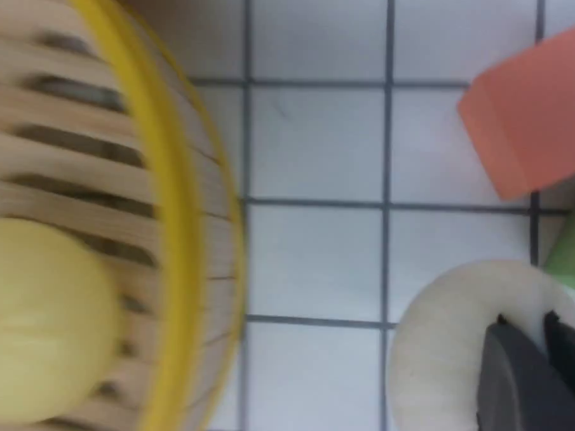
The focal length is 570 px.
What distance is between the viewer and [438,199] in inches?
7.58

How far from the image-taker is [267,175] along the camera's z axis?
0.202 meters

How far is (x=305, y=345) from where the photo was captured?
7.77 inches

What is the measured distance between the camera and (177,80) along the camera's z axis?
17.9cm

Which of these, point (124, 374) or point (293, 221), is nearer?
point (124, 374)

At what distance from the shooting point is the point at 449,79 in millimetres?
194

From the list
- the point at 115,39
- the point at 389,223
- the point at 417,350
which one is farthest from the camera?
the point at 389,223

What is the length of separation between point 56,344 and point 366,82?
0.415 ft

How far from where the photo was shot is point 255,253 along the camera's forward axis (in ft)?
0.660

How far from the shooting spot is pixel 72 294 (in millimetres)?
153

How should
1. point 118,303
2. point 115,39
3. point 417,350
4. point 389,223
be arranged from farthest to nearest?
point 389,223 → point 118,303 → point 115,39 → point 417,350

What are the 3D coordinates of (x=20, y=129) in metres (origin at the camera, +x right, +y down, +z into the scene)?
(-0.083, -0.027, 0.183)

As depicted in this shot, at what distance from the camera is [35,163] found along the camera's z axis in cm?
18.3

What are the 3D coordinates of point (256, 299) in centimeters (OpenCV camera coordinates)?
(-1.1, 2.9, 20.1)

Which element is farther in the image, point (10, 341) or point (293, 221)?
point (293, 221)

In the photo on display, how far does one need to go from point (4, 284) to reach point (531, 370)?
0.125 meters

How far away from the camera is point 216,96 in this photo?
0.674ft

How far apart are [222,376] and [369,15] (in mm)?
130

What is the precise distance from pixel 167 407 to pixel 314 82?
117 mm

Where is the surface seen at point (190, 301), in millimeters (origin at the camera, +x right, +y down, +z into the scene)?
(-23, 20, 137)

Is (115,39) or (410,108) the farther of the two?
(410,108)

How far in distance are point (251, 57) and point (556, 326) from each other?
5.56 inches
